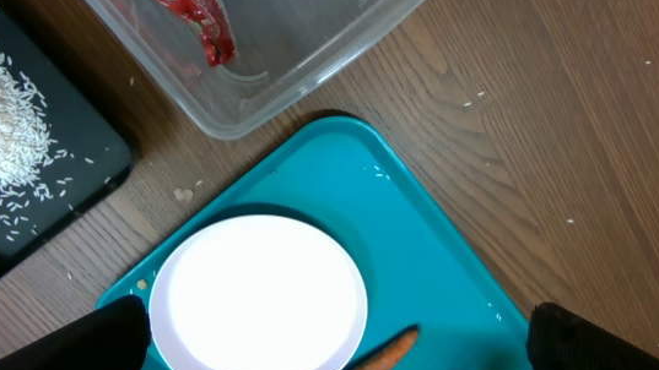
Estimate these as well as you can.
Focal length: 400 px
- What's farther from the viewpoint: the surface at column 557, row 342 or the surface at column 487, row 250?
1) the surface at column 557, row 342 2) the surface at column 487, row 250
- 2)
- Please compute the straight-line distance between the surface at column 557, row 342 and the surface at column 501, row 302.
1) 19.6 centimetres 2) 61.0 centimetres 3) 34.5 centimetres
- 3)
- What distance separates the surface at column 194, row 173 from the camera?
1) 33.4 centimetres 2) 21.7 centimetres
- 1)
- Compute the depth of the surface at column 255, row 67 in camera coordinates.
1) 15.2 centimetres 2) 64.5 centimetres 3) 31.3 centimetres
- 3)
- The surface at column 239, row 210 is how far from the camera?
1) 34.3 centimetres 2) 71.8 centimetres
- 1)
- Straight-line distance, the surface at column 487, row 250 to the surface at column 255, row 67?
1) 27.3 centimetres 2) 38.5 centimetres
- 1)
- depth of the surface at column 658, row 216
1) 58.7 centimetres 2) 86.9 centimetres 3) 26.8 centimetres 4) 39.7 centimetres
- 4)
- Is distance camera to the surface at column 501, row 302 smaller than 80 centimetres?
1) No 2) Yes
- 2)
